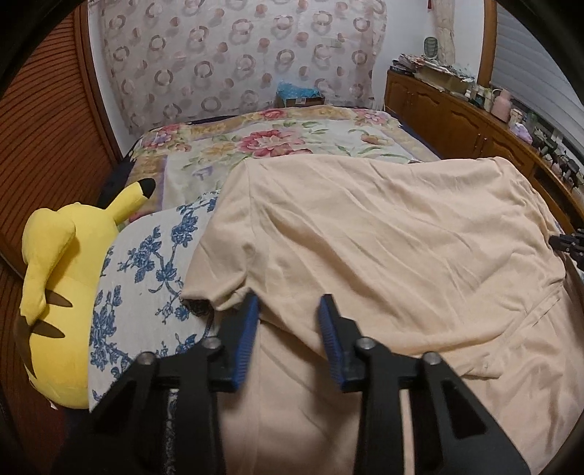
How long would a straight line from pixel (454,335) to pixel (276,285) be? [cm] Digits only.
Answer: 12.6
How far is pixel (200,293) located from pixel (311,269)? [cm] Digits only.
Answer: 7.2
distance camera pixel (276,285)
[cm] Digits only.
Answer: 13.6
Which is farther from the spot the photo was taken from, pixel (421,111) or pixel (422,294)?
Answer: pixel (421,111)
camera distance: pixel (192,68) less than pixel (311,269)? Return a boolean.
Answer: false
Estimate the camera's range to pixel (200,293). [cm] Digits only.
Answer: 13.0
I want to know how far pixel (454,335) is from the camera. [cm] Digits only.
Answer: 11.0
